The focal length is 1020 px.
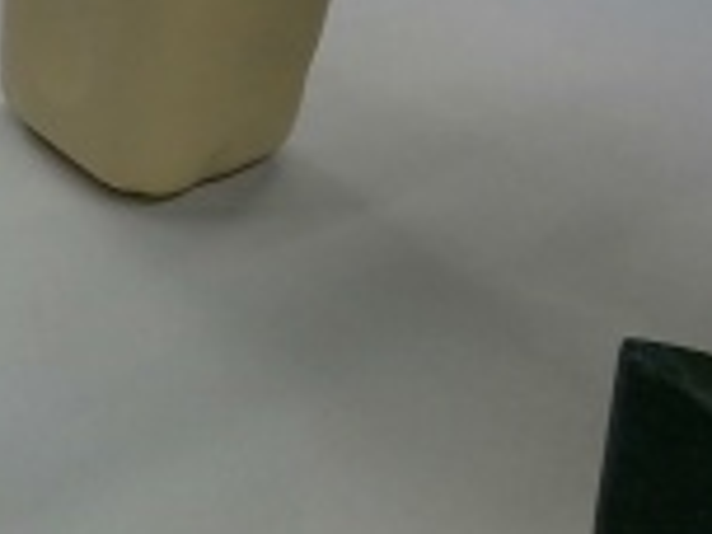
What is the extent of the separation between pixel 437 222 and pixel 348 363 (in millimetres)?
85

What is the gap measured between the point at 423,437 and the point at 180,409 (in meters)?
0.07

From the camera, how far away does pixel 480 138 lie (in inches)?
16.39

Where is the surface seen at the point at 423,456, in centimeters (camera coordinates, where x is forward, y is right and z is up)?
(27.4, 1.7, -5.0)

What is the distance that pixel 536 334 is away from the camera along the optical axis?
0.33 meters

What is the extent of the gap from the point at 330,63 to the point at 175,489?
24.0cm

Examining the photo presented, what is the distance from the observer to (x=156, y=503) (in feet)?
0.78

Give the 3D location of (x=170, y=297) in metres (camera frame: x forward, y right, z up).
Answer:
(0.295, -0.055, -0.009)

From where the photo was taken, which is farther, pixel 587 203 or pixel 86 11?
pixel 587 203

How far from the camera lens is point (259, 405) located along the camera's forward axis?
0.890ft

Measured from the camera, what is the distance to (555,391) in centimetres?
30.9

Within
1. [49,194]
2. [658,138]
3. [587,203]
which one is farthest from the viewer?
[658,138]

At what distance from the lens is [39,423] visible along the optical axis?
0.24 metres

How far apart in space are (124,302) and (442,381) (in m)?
0.09

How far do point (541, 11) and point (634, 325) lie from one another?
0.775 feet

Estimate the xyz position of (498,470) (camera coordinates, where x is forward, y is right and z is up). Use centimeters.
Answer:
(27.8, 3.6, -5.4)

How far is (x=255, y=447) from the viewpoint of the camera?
25.9cm

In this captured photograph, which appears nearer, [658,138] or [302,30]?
[302,30]

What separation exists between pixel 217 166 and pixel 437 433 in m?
0.11

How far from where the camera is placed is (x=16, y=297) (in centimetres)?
27.7

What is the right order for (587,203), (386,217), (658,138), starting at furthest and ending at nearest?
(658,138) > (587,203) > (386,217)

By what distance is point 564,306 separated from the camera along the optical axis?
0.34 metres
